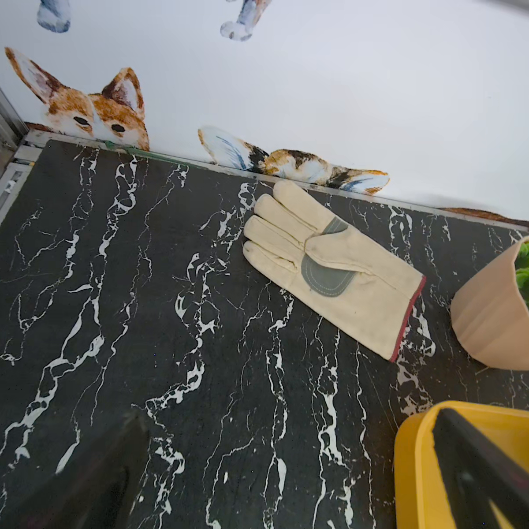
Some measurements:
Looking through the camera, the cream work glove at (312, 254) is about 15 in away.
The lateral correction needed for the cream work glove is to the right.
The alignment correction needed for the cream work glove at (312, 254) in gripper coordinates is 1 in to the right and 3 in down.
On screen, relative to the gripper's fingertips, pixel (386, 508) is lower.
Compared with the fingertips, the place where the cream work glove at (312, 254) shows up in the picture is higher.
